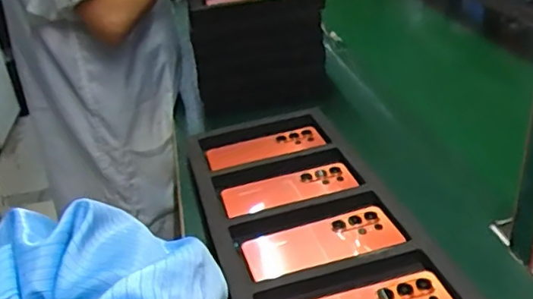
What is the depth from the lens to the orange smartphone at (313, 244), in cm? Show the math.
Edges: (246, 263), (393, 222)
Physical size across the view ≈ 16.9 cm
Size in pixels = sqrt((393 - 246)^2 + (263 - 222)^2) = 153 px
Focal length ≈ 550 px
Depth = focal length * physical size / size in pixels = 550 * 16.9 / 153 = 60.8 cm
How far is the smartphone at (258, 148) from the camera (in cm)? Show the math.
Edges: (207, 161), (320, 134)
Physical size across the view ≈ 16.8 cm
Size in pixels = sqrt((320 - 207)^2 + (161 - 134)^2) = 116 px
Depth = focal length * physical size / size in pixels = 550 * 16.8 / 116 = 79.7 cm
